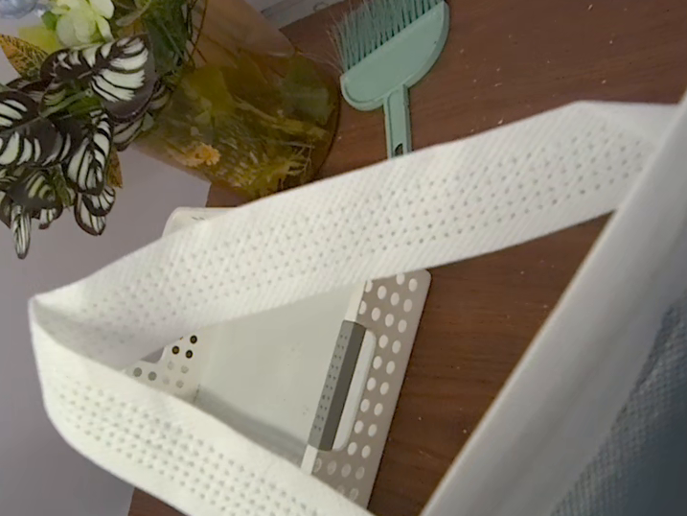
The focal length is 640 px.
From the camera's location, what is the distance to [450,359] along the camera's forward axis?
462mm

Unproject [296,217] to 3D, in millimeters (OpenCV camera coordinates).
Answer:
(-11, -8, 147)

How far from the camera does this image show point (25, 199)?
0.443m

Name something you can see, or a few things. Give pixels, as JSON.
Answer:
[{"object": "hem", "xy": [660, 230]}]

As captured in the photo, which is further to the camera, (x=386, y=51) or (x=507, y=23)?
(x=386, y=51)

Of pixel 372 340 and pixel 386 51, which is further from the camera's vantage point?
pixel 386 51

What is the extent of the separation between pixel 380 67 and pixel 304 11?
171mm

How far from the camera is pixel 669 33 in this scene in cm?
43.2

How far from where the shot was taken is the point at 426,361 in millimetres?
476

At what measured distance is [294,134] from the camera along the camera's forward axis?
0.589 meters

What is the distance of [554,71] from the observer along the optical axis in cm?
48.4

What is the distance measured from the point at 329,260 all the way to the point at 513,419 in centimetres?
6.3

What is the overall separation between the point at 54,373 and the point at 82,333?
12mm

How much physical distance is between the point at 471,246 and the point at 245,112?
1.418 feet

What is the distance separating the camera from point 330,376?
0.448m

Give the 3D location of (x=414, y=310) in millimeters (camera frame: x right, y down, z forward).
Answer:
(53, 39, 490)

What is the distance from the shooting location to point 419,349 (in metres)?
0.485
